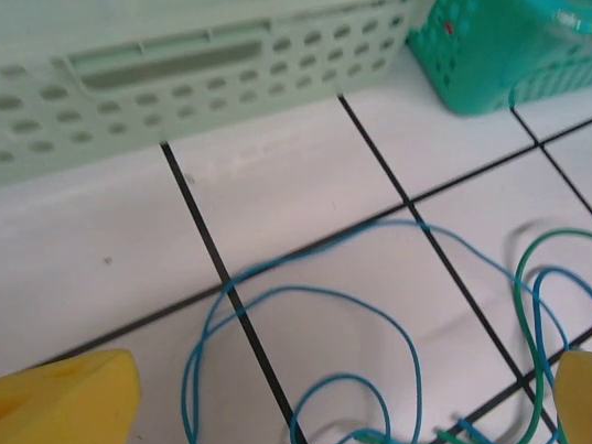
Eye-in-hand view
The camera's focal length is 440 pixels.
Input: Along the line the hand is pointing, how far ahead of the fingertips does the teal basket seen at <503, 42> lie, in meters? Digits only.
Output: 0.141
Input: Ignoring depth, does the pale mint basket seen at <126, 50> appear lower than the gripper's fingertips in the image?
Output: no
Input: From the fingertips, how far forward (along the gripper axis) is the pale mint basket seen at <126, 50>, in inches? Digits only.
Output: 3.3
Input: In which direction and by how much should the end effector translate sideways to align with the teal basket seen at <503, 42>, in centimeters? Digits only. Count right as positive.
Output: 7.1
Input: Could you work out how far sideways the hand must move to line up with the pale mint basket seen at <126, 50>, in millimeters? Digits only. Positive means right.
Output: -73
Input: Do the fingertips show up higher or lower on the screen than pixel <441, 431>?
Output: higher
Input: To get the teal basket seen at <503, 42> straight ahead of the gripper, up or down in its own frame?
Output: up
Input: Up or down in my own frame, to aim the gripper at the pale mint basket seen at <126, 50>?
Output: up
